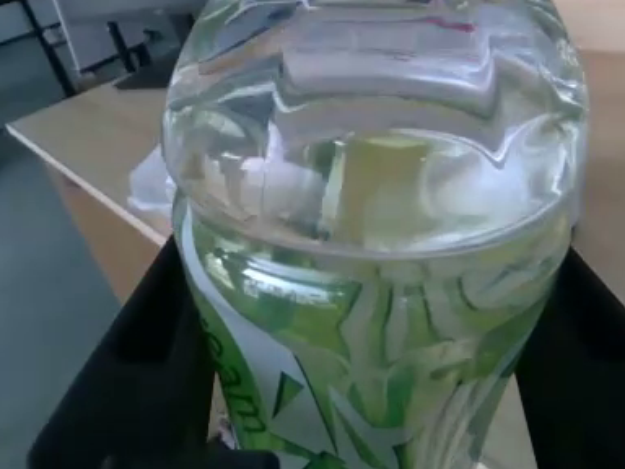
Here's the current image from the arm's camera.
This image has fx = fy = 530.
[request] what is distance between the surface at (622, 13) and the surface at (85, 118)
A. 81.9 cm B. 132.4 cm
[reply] A
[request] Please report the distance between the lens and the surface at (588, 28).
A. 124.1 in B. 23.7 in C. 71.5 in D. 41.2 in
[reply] B
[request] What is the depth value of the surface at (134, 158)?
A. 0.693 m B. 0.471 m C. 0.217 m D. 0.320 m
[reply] A
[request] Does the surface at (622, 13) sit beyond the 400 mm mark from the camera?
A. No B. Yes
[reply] B
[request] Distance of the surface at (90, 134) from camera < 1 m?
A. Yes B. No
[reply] A
